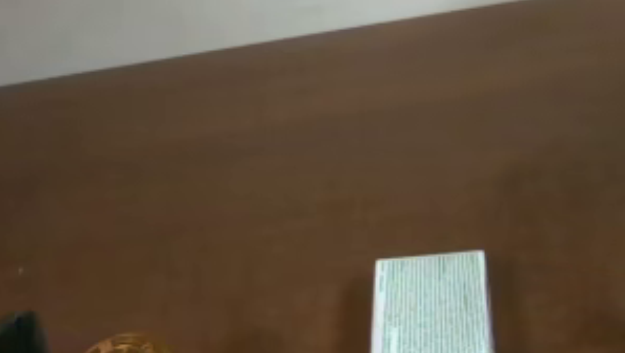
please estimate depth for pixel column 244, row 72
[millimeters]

587

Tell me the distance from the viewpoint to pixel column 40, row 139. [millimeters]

560

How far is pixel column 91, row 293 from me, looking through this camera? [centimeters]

39.3

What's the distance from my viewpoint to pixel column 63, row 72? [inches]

26.1

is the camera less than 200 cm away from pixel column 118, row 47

yes

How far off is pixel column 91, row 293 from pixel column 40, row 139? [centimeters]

21.2

